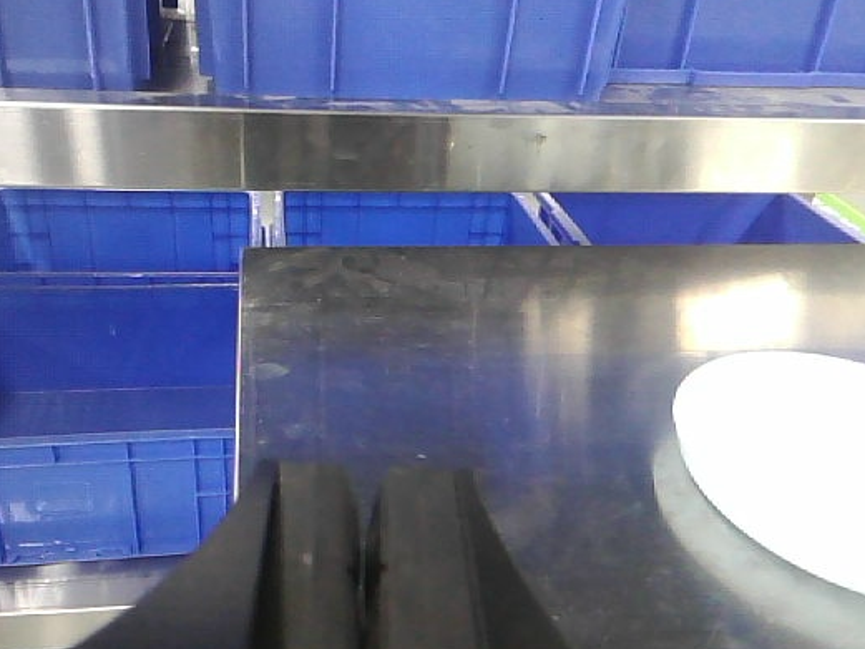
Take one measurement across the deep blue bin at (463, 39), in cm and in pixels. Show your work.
Real span ≈ 30.1 cm
Edge pixels: (201, 39), (616, 39)
Span in pixels = 616 - 201 = 415 px
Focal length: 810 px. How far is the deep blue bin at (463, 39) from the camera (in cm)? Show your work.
Depth = focal length × real span / span in pixels = 810 × 30.1 / 415 = 58.7 cm
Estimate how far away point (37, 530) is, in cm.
83.7
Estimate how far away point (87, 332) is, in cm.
105.1
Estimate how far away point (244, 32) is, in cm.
57.2
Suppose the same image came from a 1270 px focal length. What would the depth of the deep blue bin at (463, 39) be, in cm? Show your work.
Depth = focal length × real span / span in pixels = 1270 × 30.1 / 415 = 92.1 cm
